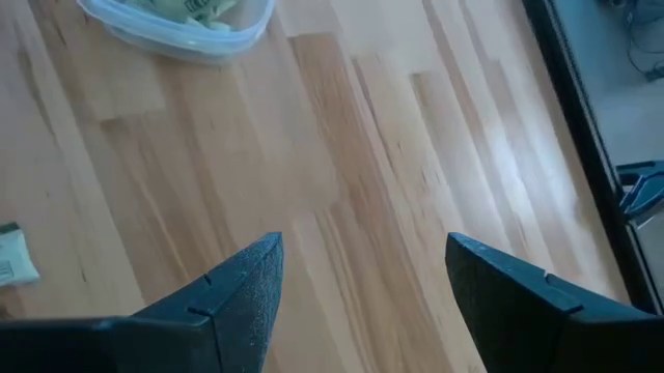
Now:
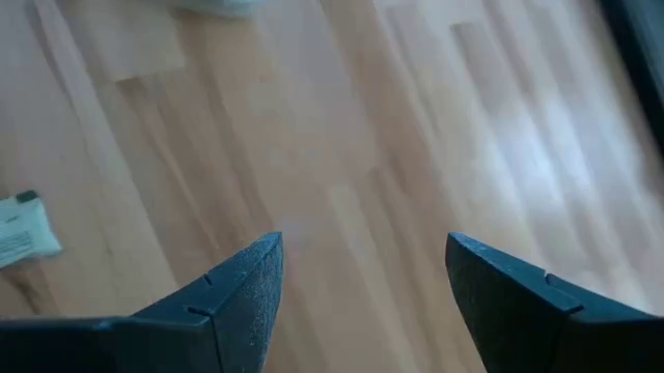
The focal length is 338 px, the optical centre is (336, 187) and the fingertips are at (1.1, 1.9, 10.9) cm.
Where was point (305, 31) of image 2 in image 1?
[277, 78]
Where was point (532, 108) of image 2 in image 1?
[481, 149]
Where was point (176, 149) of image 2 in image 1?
[153, 185]
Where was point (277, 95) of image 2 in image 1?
[249, 136]
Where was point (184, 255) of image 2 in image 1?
[156, 282]
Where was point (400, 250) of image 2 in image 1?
[354, 275]
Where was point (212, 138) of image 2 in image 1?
[187, 174]
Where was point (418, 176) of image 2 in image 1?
[374, 210]
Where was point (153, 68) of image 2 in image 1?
[135, 110]
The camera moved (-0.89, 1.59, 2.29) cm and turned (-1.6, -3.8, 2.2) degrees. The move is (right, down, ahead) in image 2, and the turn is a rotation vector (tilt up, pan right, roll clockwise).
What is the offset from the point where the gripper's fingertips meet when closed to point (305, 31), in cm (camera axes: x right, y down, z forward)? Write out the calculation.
In image 1: (277, 78)
Lens distortion: small
Without the rotation = (277, 78) rotated by (1.6, 3.8, -2.2) degrees = (295, 71)
Parallax in y = 71 − 31 = 40 px
Pixels from centre = 71 − 187 = -116 px
Depth = (focal length × move down − pixels from centre × move ahead) / parallax = (338 × 1.59 − (-116) × 2.29) / 40 = (537.42 − (-265.64)) / 40 = 803.06 / 40 = 20.1 cm
Right of the camera = (x − centre x) × depth / focal length = (305 − 336) × 20.1 / 338 = -1.8 cm
Down from the camera = (y − centre y) × depth / focal length = (31 − 187) × 20.1 / 338 = -9.3 cm
Offset = (right, down, depth) − fingertips = (-1.8, -9.3, 20.1) − (1.1, 1.9, 10.9) = (-2.9, -11.2, 9.2) cm
Would closing now pinch that exact spot? no
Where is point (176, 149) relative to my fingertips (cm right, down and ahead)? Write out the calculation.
In image 1: (153, 185)
Lens distortion: small
Without the rotation = (153, 185) rotated by (1.6, 3.8, -2.2) degrees = (181, 182)
Parallax in y = 182 − 149 = 33 px
Pixels from centre = 182 − 187 = -5 px
Depth = (focal length × move down − pixels from centre × move ahead) / parallax = (338 × 1.59 − (-5) × 2.29) / 33 = (537.42 − (-11.45)) / 33 = 548.87 / 33 = 16.6 cm
Right of the camera = (x − centre x) × depth / focal length = (176 − 336) × 16.6 / 338 = -7.9 cm
Down from the camera = (y − centre y) × depth / focal length = (149 − 187) × 16.6 / 338 = -1.9 cm
Offset = (right, down, depth) − fingertips = (-7.9, -1.9, 16.6) − (1.1, 1.9, 10.9) = (-9.0, -3.8, 5.7) cm
Would closing now pinch that exact spot? no
